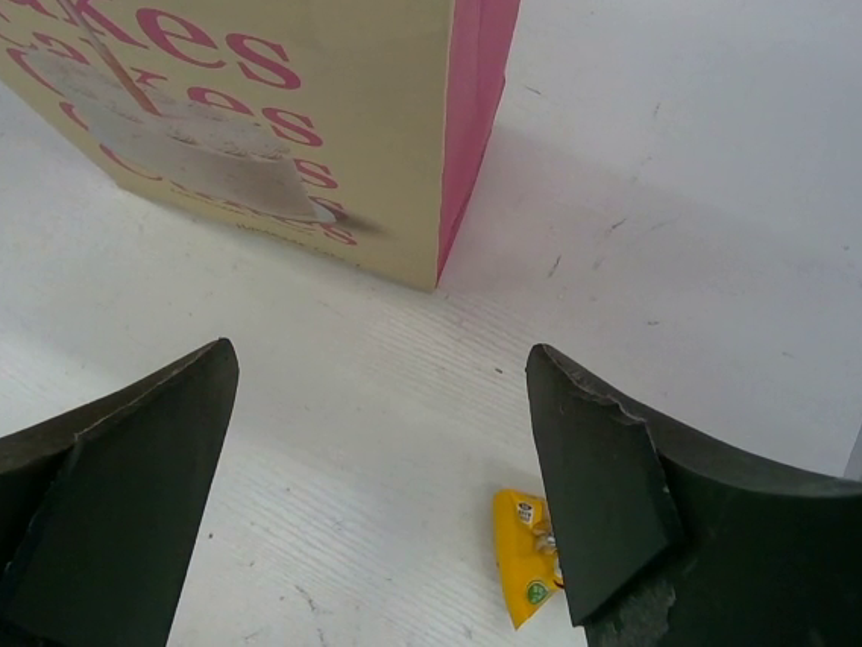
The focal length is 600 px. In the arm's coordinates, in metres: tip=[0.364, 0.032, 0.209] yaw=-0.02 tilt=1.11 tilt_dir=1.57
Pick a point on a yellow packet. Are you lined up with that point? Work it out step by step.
Yellow packet: pixel (531, 577)
Spot straight below the gripper: (405, 396)
Error right in the picture ≈ 0.063 m
Error up in the picture ≈ -0.089 m
Picture right, in the arm's axes = (cos(yaw), sin(yaw)) = (cos(-0.02), sin(-0.02)) = (1.000, -0.020)
Picture up, in the arm's axes = (-sin(yaw), cos(yaw)) = (0.020, 1.000)
Move = error right * picture right + error up * picture up = 0.063 * (1.000, -0.020) + (-0.089) * (0.020, 1.000) = (0.061, -0.090) m
Target = tip + move = (0.364, 0.032) + (0.061, -0.090) = (0.425, -0.058) m
Length of the move = sqrt(0.061^2 + (-0.090)^2) = 0.109 m
Lined up (within 0.02 m)? 0.109 >= 0.02, so no
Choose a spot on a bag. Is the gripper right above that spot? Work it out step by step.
Bag: pixel (289, 78)
Spot straight below the gripper: (405, 396)
Error right in the picture ≈ -0.025 m
Error up in the picture ≈ 0.074 m
Picture right, in the arm's axes = (cos(yaw), sin(yaw)) = (cos(-0.02), sin(-0.02)) = (1.000, -0.020)
Picture up, in the arm's axes = (-sin(yaw), cos(yaw)) = (0.020, 1.000)
Move = error right * picture right + error up * picture up = -0.025 * (1.000, -0.020) + 0.074 * (0.020, 1.000) = (-0.024, 0.074) m
Target = tip + move = (0.364, 0.032) + (-0.024, 0.074) = (0.340, 0.106) m
Length of the move = sqrt((-0.024)^2 + 0.074^2) = 0.078 m
Lined up (within 0.02 m)? 0.078 >= 0.02, so no
